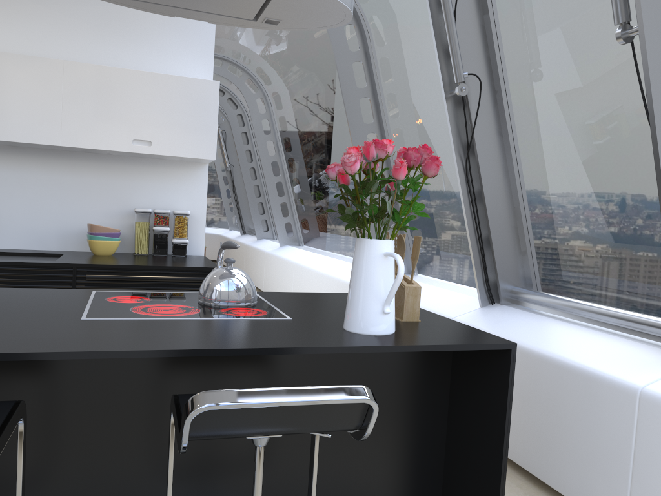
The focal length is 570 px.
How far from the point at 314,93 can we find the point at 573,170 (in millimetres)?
3805

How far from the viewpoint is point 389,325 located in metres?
1.73

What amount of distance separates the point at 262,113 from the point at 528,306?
558 centimetres

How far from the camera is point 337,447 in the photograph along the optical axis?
6.28 feet

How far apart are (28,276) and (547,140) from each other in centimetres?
285

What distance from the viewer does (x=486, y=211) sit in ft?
11.0

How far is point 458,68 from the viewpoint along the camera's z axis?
124 inches

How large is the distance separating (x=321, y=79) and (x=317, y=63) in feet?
0.55

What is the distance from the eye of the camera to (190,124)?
3712mm

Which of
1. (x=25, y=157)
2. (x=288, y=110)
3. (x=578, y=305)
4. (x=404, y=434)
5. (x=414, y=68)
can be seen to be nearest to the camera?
(x=404, y=434)

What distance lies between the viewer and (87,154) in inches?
151

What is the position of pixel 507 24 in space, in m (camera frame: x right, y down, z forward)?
(0.96, -1.21, 3.11)

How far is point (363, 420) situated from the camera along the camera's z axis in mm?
1247

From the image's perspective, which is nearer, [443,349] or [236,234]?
[443,349]

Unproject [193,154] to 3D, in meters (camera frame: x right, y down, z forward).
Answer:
(-0.89, -0.61, 3.73)

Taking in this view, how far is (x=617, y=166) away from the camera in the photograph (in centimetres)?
265

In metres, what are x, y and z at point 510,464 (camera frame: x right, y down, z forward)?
(0.92, 1.10, 2.92)

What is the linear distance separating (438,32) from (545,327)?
1726mm

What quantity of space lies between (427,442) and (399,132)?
303 cm

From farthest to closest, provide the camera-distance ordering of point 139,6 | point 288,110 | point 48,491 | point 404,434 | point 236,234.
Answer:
point 236,234
point 288,110
point 139,6
point 404,434
point 48,491

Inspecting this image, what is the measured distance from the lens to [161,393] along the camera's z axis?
1.71 m

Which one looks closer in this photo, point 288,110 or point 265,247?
point 288,110

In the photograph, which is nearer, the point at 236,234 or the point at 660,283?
the point at 660,283
